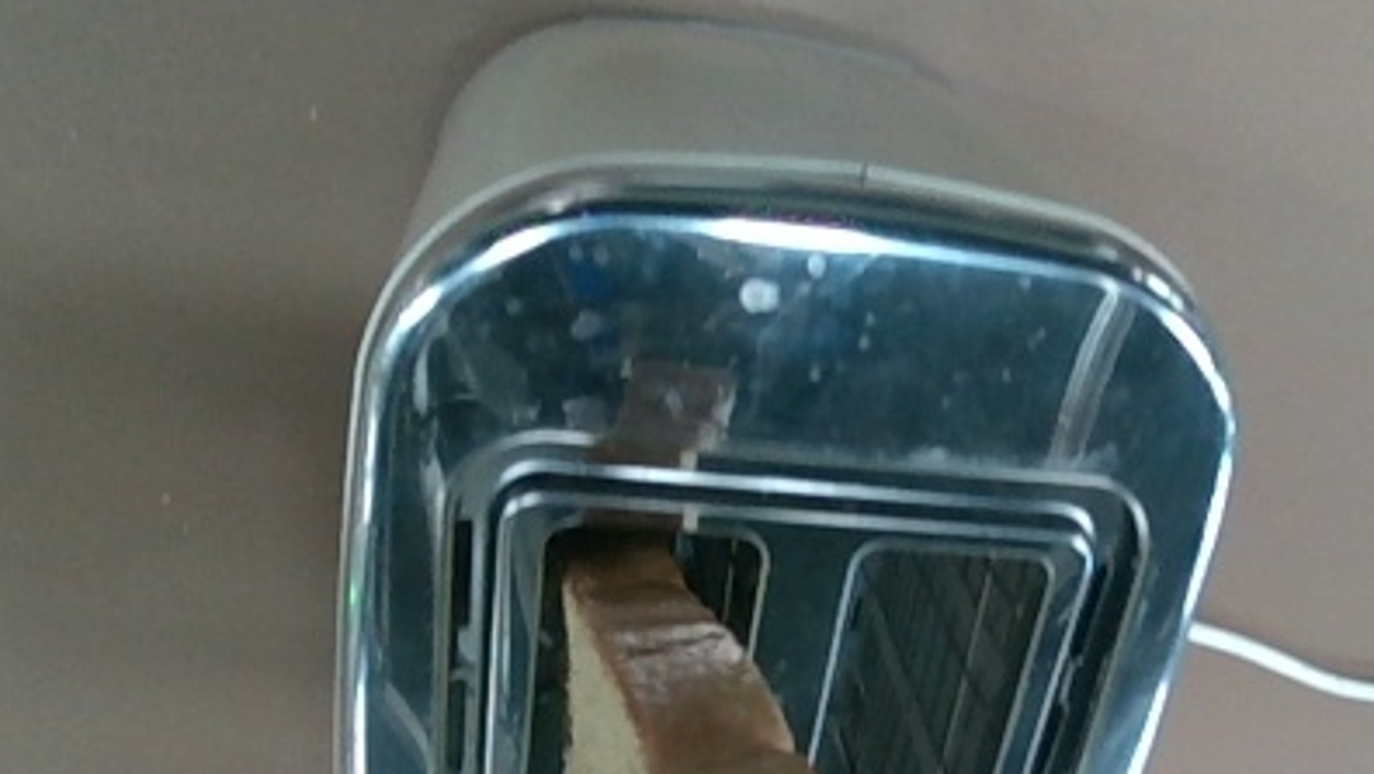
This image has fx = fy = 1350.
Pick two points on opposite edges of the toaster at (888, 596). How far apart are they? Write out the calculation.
Physical span ≈ 15.0 cm
Endpoints: (341, 596), (1198, 596)
Span in the image = 1198 - 341 = 857 px
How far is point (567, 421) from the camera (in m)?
0.21
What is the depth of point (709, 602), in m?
0.23
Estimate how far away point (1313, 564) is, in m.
0.48
